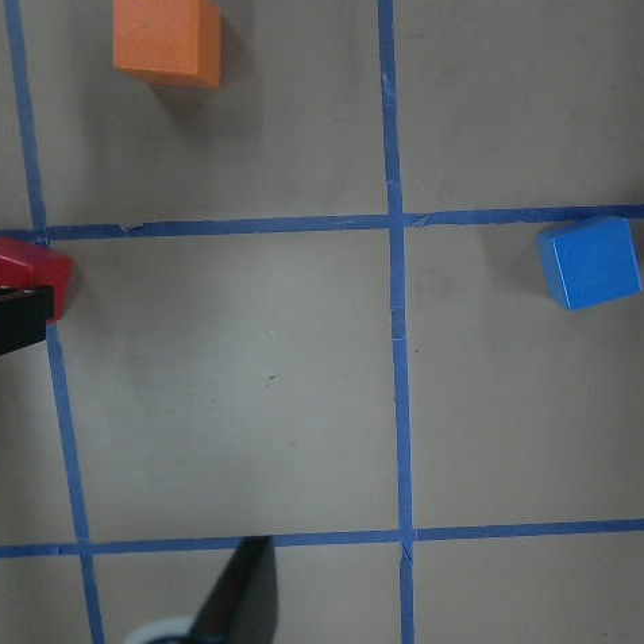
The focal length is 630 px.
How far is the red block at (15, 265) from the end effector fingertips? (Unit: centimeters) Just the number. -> 35.9
